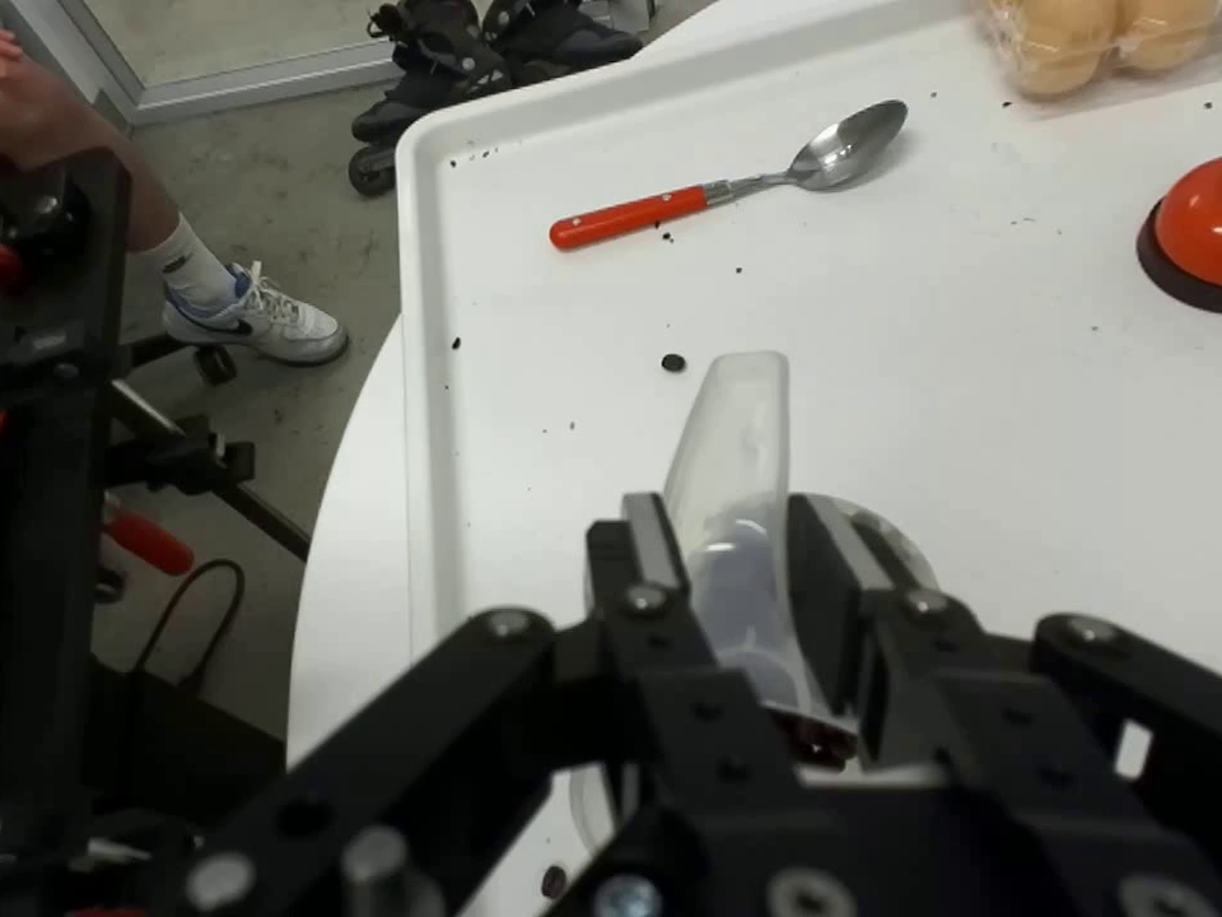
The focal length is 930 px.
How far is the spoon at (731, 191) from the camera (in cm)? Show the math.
True size ≈ 17.8 cm
Opposite edges: (573, 250), (901, 129)
Size in pixels = √((901 - 573)² + (250 - 129)²) = 350 px
Depth = focal length · true size / size in pixels = 930 · 17.8 / 350 = 47.3 cm
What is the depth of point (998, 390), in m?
0.413
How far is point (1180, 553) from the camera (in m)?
0.361
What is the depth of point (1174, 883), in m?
0.075
